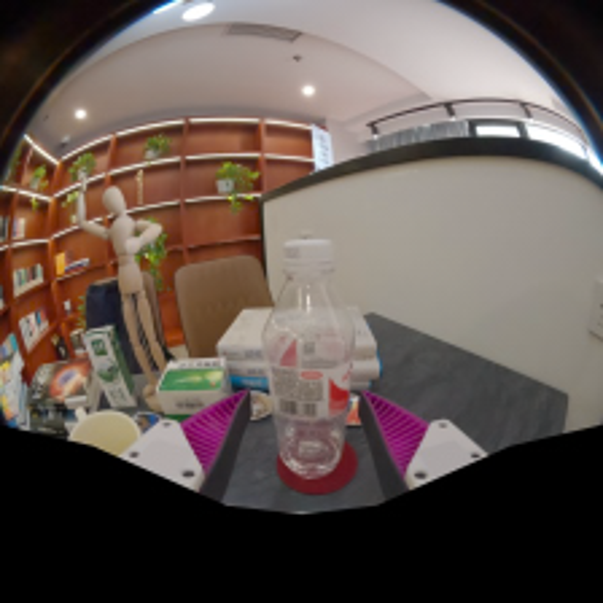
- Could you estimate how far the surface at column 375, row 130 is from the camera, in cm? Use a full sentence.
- Relative to the camera, the surface at column 375, row 130 sits at a depth of 203.5 cm.
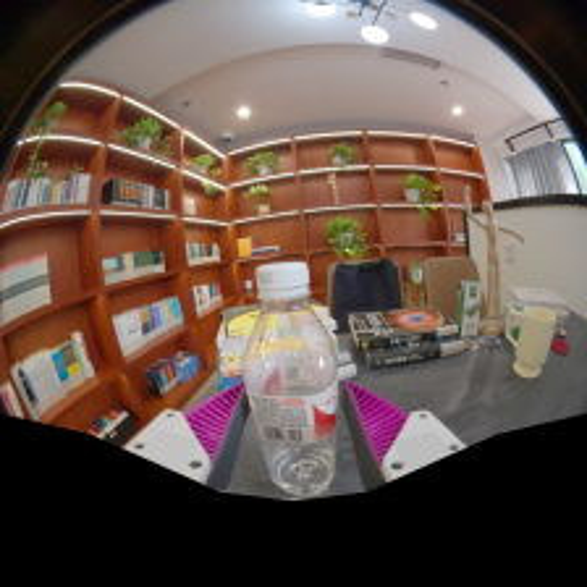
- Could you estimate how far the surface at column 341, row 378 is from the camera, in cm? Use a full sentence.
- Relative to the camera, the surface at column 341, row 378 sits at a depth of 37.2 cm.
